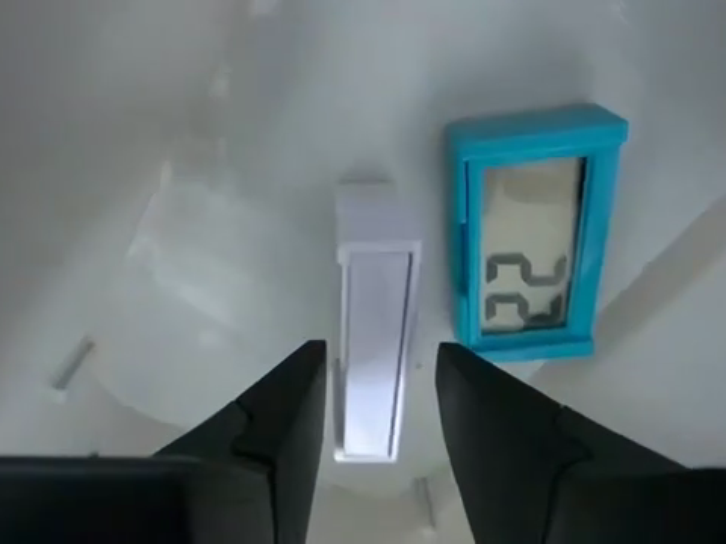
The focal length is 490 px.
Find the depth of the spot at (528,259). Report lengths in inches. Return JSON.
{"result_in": 5.2}
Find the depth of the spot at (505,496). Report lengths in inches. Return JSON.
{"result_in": 2.9}
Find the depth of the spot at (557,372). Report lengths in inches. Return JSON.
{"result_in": 6.1}
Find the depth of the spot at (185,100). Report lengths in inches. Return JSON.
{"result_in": 4.4}
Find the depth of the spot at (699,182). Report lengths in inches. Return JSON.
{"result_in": 5.2}
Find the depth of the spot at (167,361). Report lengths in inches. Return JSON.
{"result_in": 5.8}
